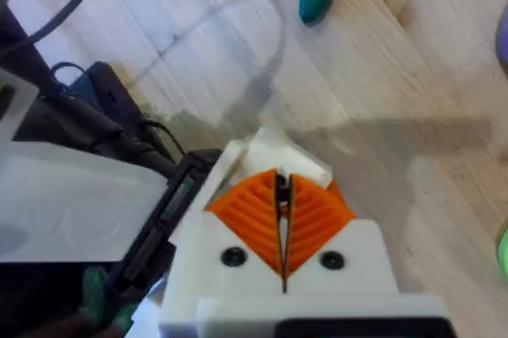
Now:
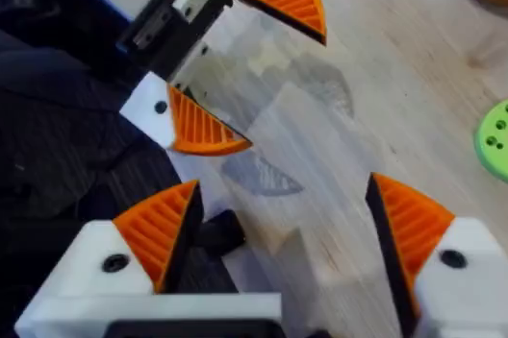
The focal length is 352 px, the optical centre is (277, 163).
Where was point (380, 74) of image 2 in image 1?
[398, 166]
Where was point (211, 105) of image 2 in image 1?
hidden
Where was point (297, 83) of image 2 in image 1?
hidden
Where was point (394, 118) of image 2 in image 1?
[413, 218]
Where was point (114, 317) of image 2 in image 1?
on the gripper
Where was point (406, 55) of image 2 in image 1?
[429, 145]
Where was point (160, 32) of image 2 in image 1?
[154, 256]
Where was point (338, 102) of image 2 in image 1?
[350, 195]
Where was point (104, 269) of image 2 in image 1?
on the gripper
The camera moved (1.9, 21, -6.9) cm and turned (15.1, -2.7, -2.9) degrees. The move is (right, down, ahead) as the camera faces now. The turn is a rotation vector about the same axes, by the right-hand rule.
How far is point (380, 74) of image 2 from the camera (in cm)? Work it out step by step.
Same point in image 1: (398, 166)
Lens distortion: small
With the camera's turn undone = (398, 166) rotated by (-15.1, 2.7, 2.9) degrees = (420, 269)
Disparity in y = 269 - 74 = 195 px
Pixels from centre = 269 - 163 = 106 px
Depth = (focal length * move down - pixels from centre * move ahead) / disparity = (352 * 21 - 106 * (-6.9)) / 195 = (7392 - (-731.4)) / 195 = 8123.4 / 195 = 41.7 cm
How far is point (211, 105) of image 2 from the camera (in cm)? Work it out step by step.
Same point in image 1: hidden, so can't triangulate
Estimated depth ≈ 46.5 cm
